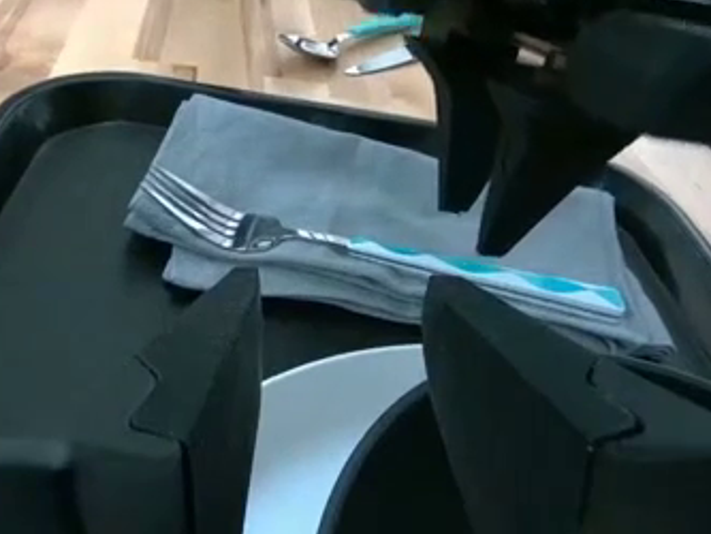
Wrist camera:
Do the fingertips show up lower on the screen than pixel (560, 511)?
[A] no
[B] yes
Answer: [A] no
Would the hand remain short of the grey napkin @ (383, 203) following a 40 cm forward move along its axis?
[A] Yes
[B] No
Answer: [B] No
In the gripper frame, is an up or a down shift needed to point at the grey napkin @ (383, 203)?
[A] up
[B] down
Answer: [B] down
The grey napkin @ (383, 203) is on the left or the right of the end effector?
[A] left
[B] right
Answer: [B] right
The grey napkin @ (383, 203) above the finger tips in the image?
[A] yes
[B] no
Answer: [A] yes
